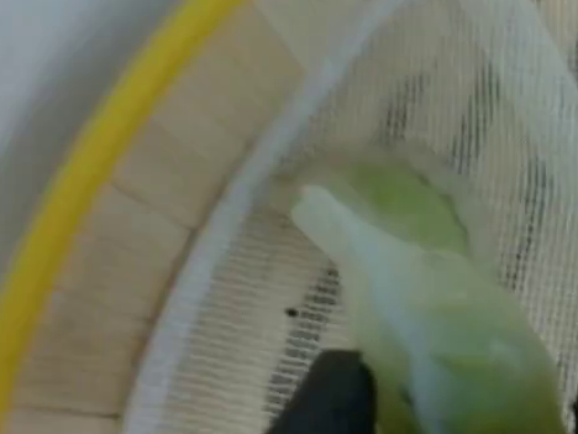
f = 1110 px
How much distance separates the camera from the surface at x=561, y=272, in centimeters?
18.0 centimeters
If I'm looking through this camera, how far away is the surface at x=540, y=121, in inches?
7.2 inches
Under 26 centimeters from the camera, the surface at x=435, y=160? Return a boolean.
True
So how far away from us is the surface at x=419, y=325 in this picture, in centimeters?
11.0 centimeters
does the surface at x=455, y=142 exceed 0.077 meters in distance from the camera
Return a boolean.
True
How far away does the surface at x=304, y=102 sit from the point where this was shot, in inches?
7.3 inches
